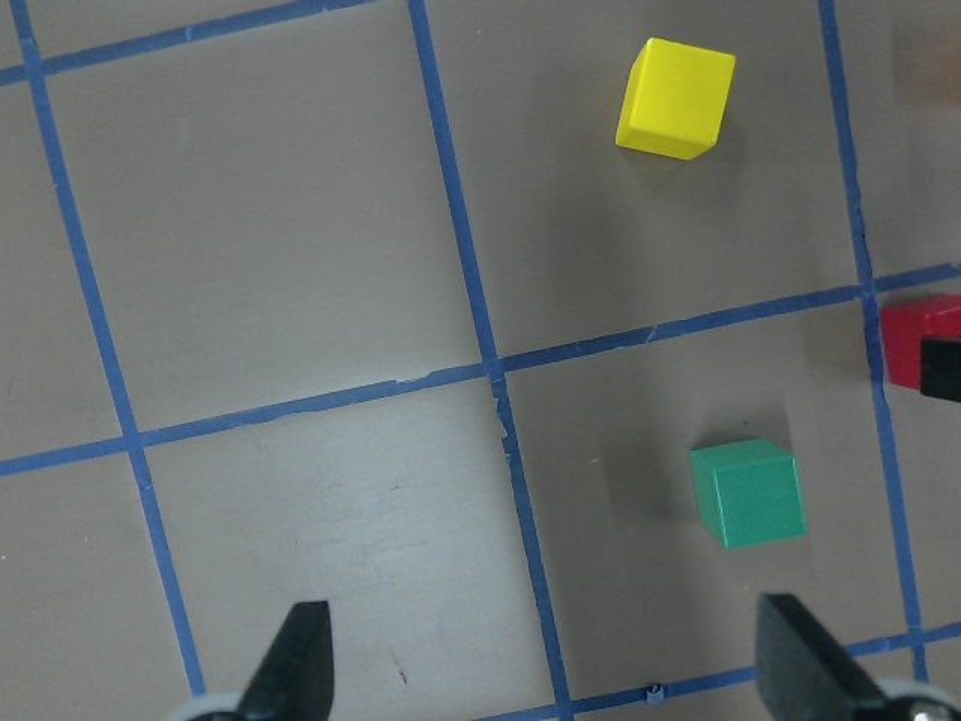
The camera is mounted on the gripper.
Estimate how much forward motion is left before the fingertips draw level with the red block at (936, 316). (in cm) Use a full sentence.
The gripper's remaining advance to be level with the red block at (936, 316) is 23.9 centimeters.

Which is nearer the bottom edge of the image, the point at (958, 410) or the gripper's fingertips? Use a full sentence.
The gripper's fingertips are nearer the bottom of the image than the point at (958, 410).

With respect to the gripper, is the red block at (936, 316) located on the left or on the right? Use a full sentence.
To center on the red block at (936, 316), the arm must translate right.

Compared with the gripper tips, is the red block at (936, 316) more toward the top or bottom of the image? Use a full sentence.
The red block at (936, 316) is closer to the top edge than the gripper tips.

